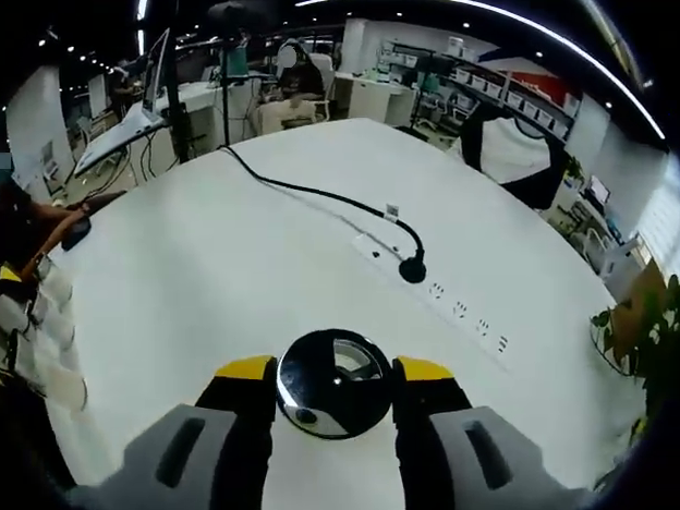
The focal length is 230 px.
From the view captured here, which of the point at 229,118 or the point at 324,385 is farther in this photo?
the point at 229,118

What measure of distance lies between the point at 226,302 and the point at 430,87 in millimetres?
3620

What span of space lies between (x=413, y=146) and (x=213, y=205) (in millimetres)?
623

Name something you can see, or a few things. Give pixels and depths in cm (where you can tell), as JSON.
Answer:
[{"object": "seasoning bottle", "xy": [334, 383], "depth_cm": 9.0}, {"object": "black cable", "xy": [317, 193]}]

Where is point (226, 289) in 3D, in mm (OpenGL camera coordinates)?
(-133, -40, -242)

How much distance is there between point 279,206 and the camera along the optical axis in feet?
1.16

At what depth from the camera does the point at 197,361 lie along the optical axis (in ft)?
0.59

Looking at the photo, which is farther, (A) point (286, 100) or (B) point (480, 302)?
(A) point (286, 100)

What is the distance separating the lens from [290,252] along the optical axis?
29.4 cm

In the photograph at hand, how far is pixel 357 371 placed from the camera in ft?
0.31

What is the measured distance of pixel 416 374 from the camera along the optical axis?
82mm

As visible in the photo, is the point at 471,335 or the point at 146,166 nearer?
the point at 471,335

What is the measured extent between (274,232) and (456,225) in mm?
324

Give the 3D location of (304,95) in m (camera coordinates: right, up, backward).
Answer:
(-0.311, 1.451, -1.693)

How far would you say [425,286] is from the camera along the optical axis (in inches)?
11.29

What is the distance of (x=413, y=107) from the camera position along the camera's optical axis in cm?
313.0

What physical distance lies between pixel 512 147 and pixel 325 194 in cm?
77.6

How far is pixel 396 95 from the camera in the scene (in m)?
2.82
